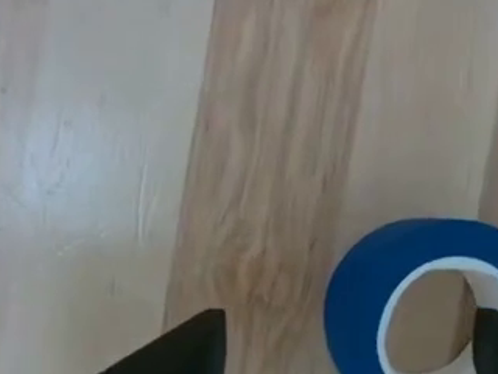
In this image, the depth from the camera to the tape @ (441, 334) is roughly 16.1 centimeters.
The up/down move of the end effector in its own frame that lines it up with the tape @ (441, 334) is 2.7 centimeters down.
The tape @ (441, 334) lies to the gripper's right.
